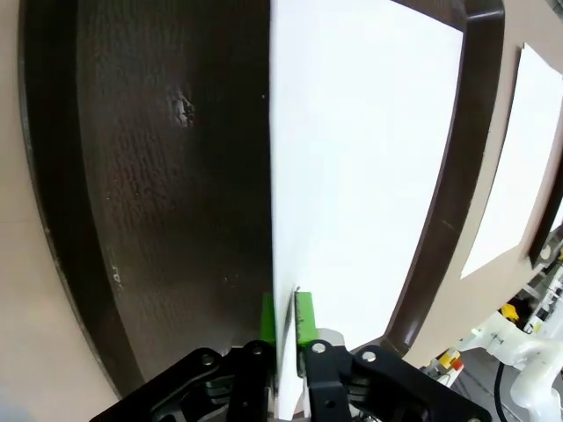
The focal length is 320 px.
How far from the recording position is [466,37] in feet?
0.61

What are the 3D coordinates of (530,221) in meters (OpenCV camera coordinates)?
(0.444, 0.013, 0.439)

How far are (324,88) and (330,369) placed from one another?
131 millimetres

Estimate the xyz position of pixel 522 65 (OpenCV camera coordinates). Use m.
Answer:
(0.263, -0.161, 0.243)

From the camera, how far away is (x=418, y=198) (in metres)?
0.23

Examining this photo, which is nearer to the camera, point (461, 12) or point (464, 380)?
point (461, 12)

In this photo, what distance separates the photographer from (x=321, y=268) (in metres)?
0.21

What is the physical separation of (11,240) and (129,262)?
0.07 m

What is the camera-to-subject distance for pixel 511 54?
0.23 metres

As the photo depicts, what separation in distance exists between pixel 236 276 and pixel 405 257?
15.5cm

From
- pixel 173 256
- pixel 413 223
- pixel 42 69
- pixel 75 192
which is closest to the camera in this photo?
pixel 42 69

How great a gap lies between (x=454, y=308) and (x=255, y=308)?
0.35 m

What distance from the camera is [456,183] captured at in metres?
0.23

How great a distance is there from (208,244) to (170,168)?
49 millimetres

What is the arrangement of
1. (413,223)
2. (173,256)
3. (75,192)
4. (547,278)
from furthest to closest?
(547,278), (413,223), (173,256), (75,192)

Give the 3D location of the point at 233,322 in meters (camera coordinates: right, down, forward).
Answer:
(-0.032, 0.074, 0.207)

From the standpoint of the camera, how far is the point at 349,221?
8.07 inches

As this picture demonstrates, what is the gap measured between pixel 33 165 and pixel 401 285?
297mm

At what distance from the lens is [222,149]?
0.15 meters

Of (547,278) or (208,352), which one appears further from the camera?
(547,278)

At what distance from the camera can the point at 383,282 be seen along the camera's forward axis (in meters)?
0.27

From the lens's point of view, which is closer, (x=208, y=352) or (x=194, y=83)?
(x=208, y=352)

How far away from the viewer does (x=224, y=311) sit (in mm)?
199
